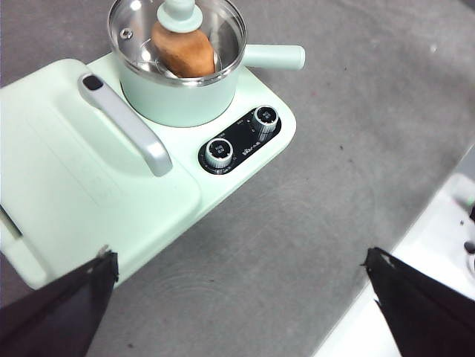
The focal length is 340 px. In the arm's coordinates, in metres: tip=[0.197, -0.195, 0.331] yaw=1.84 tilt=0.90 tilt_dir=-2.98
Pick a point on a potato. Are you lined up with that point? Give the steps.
Potato: pixel (185, 49)
Spot straight below the gripper: (211, 341)
Offset right in the picture ≈ -0.048 m
Offset up in the picture ≈ 0.286 m
Picture right, in the arm's axes = (cos(yaw), sin(yaw)) = (cos(1.84), sin(1.84)) = (-0.266, 0.964)
Picture up, in the arm's axes = (-sin(yaw), cos(yaw)) = (-0.964, -0.266)
Move = offset right × picture right + offset up × picture up = -0.048 × (-0.266, 0.964) + 0.286 × (-0.964, -0.266) = (-0.263, -0.122) m
New position = tip + move = (0.197, -0.195) + (-0.263, -0.122) = (-0.066, -0.317) m
Length of the move = √((-0.263)² + (-0.122)²) = 0.290 m
Lined up (within 0.02 m)? 0.290 ≥ 0.02, so no
